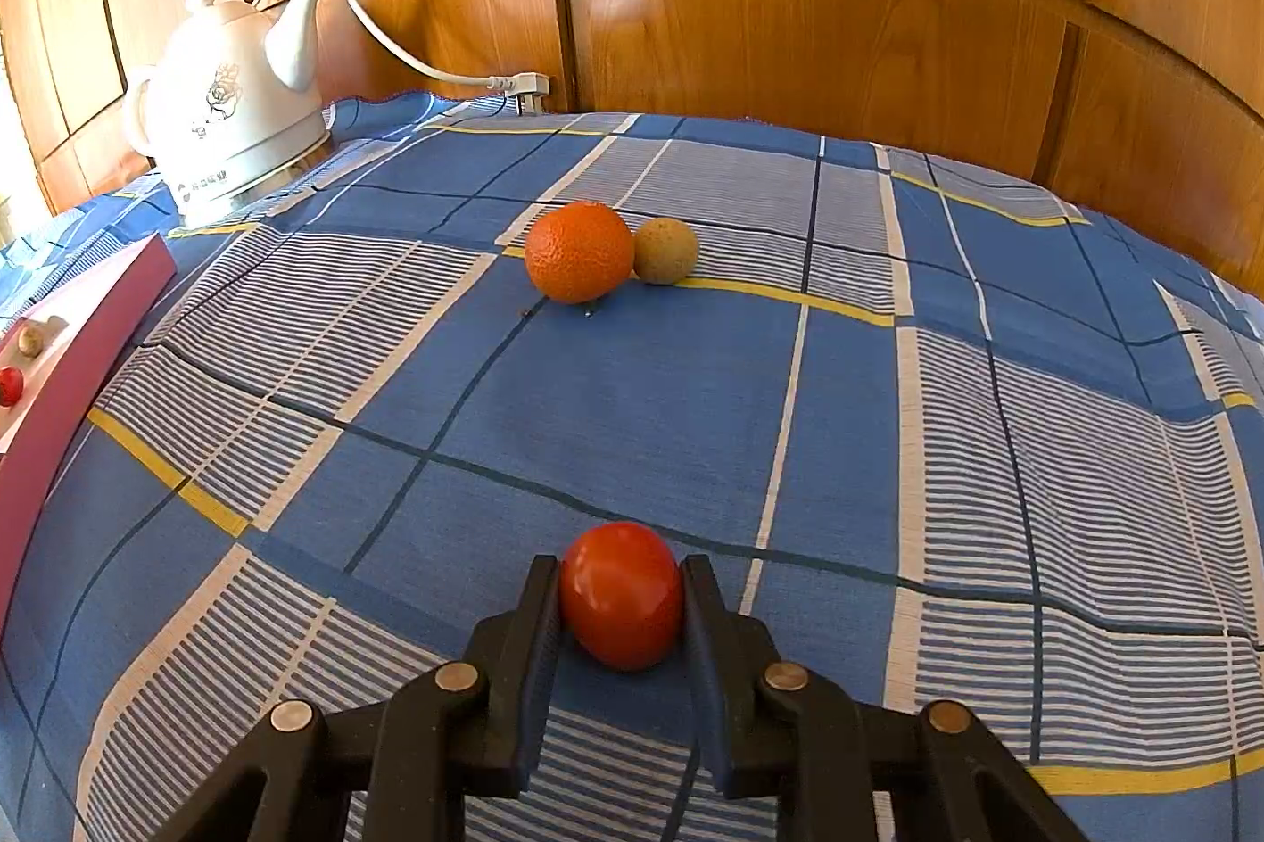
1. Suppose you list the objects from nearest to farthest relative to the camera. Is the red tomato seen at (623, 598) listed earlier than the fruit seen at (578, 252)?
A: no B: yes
B
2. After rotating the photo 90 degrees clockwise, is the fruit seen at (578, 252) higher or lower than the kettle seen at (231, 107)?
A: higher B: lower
B
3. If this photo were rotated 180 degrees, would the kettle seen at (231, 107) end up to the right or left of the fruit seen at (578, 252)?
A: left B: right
B
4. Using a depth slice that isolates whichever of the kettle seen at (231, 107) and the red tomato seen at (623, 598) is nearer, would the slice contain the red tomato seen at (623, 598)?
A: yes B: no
A
